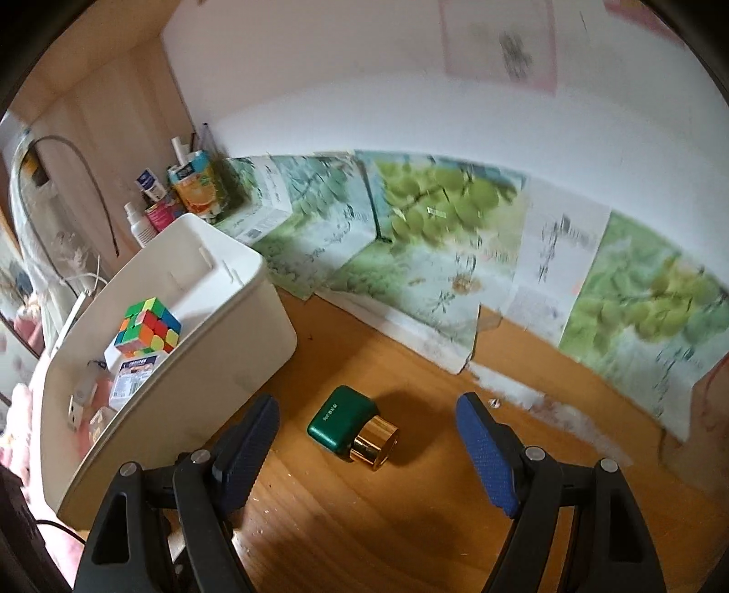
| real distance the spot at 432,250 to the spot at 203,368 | 0.22 metres |
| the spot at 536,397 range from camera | 0.16 metres |
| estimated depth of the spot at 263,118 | 0.26 metres |
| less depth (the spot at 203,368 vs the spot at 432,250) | The spot at 203,368 |
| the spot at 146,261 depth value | 0.27 metres |
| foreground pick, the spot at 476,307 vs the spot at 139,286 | The spot at 476,307 |
